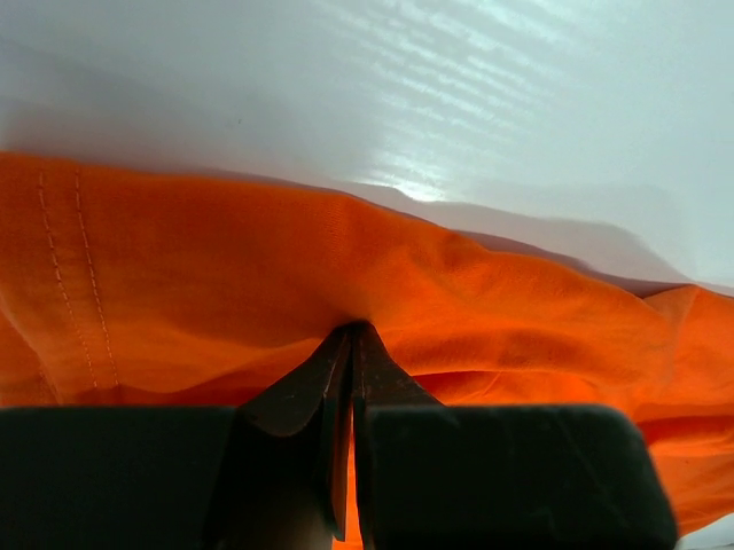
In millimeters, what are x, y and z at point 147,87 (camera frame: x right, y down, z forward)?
(-44, -38, 88)

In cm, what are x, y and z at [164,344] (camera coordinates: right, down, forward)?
(-6.0, 1.8, 13.0)

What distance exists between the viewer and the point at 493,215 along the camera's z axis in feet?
0.417

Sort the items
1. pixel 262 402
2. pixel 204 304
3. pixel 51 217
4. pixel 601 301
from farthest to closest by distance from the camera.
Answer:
1. pixel 601 301
2. pixel 204 304
3. pixel 51 217
4. pixel 262 402

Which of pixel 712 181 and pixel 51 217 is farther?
pixel 712 181

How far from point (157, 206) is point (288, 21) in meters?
0.052

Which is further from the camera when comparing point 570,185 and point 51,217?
point 570,185

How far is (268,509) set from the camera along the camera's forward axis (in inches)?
1.82

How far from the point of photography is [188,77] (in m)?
0.087

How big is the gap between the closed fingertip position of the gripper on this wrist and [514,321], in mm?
58

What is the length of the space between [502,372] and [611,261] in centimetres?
6.1

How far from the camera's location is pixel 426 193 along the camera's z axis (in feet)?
0.387

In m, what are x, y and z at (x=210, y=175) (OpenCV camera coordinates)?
(-0.037, -0.025, 0.104)

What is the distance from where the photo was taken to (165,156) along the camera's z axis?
0.099m

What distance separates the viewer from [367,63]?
91 millimetres

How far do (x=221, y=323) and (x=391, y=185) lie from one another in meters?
0.062

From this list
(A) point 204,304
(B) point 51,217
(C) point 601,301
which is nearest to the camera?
(B) point 51,217

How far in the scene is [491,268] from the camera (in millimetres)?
138

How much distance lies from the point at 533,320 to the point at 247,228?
0.105m

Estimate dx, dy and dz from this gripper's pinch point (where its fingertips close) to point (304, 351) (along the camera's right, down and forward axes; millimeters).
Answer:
(-15, 6, -5)

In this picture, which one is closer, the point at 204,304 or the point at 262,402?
the point at 262,402

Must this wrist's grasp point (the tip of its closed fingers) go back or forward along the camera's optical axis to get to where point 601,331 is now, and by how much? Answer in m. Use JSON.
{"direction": "forward", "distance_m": 0.022}

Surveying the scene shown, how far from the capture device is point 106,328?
12.3cm

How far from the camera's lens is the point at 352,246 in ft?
0.399

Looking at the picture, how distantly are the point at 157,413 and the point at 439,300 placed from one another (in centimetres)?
11.2

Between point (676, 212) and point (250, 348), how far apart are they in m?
0.138

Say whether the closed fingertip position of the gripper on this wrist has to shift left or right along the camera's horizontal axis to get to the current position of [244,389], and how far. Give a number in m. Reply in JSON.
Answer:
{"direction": "left", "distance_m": 0.038}
